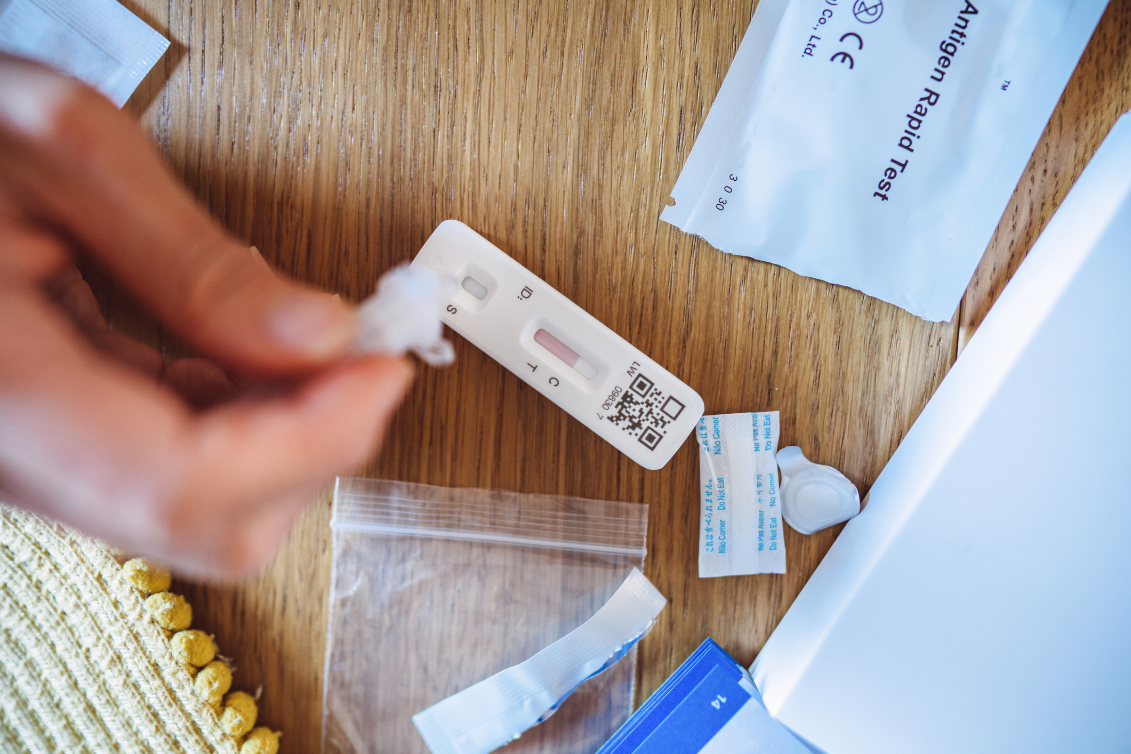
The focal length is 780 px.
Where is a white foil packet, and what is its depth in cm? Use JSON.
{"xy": [740, 495], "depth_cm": 16.8}
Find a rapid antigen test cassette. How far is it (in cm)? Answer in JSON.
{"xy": [560, 347], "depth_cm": 16.3}
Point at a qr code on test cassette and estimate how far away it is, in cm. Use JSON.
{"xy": [645, 411], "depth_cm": 16.2}
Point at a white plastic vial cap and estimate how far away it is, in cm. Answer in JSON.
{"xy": [815, 493], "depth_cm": 16.3}
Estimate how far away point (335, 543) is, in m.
0.17
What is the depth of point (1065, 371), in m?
0.14
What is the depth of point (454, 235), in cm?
16.2
